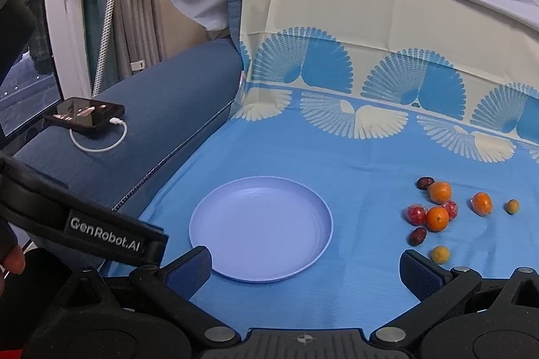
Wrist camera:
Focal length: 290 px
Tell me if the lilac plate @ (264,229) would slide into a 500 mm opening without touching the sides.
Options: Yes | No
Yes

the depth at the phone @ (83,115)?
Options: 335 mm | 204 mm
335 mm

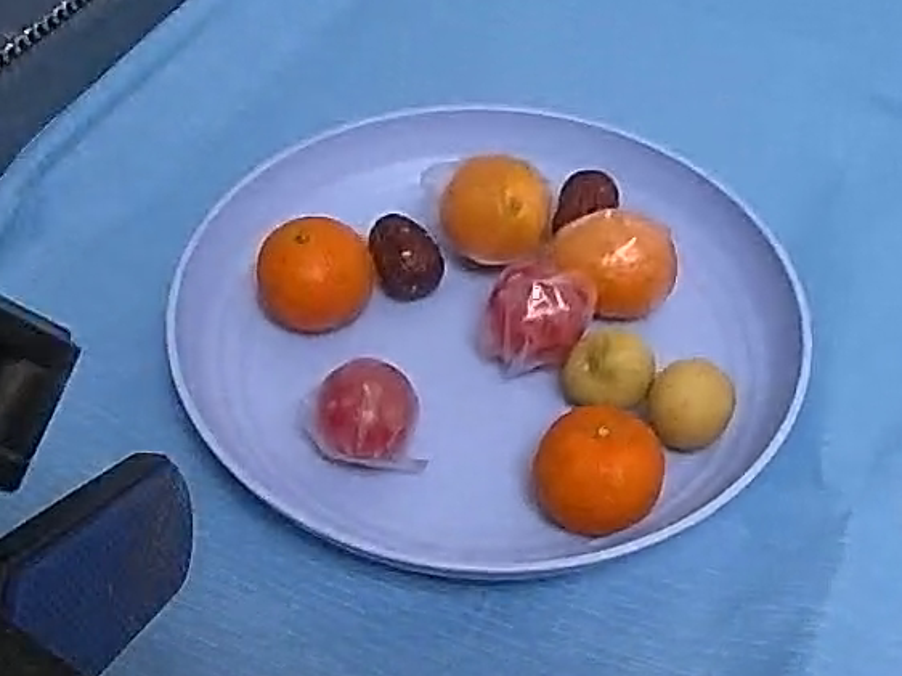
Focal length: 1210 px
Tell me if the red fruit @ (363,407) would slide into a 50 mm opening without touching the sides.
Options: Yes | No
Yes

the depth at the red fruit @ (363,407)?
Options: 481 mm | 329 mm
329 mm

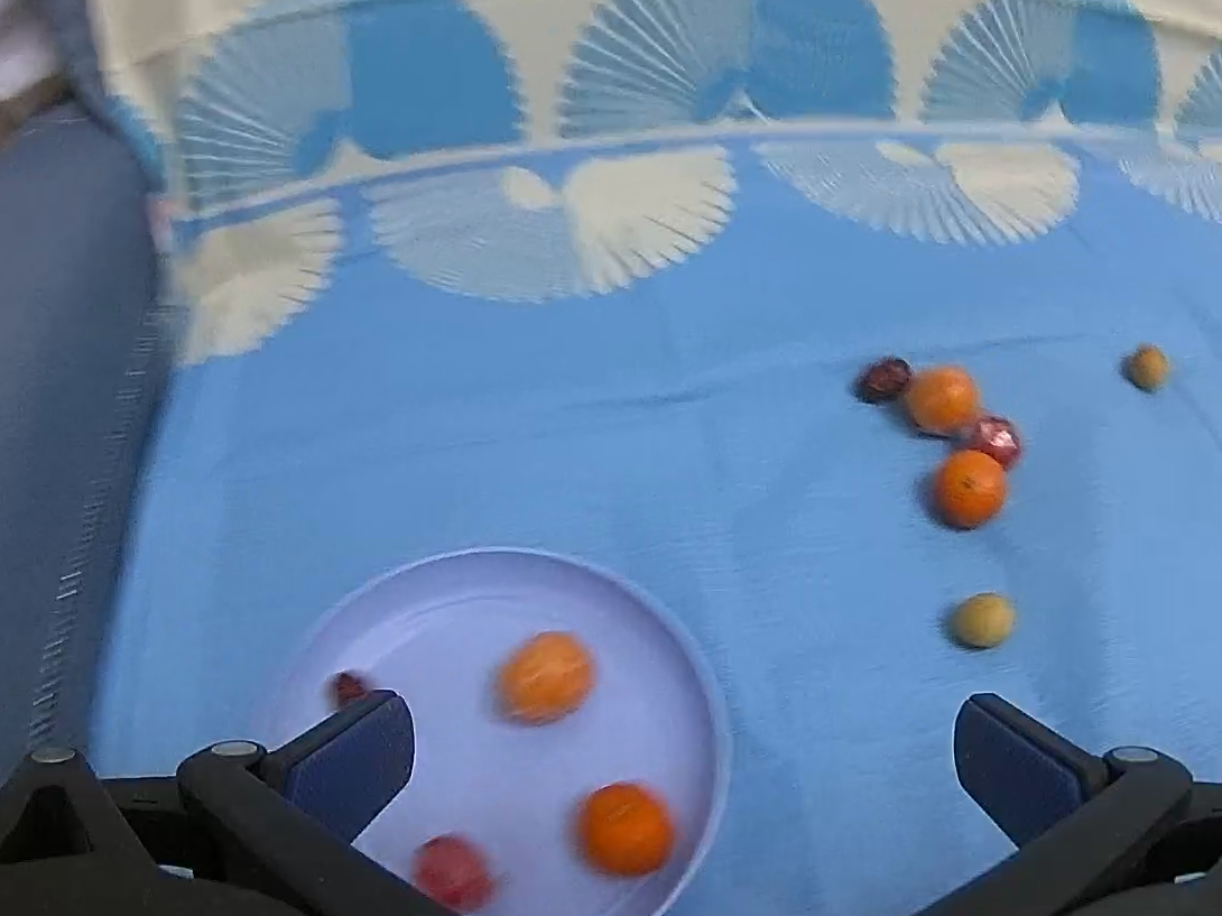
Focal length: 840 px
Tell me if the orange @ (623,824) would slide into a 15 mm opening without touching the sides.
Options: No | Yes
No

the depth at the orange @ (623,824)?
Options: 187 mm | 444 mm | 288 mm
288 mm

